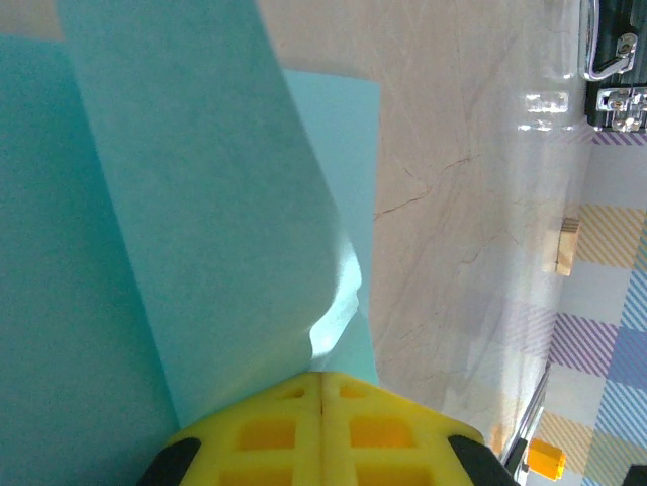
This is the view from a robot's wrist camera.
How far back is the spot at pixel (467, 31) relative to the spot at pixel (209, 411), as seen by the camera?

The spot at pixel (467, 31) is 63 mm farther back.

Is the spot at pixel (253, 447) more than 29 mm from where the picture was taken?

Yes

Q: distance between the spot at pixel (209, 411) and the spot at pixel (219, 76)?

Looks like 58 mm.

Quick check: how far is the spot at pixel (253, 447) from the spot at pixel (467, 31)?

It's about 141 mm.

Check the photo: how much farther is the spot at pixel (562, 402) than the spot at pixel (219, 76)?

About 586 mm further away.

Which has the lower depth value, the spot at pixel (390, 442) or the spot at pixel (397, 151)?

Should be the spot at pixel (390, 442).

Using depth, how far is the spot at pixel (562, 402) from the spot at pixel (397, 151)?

About 718 mm, straight-line.

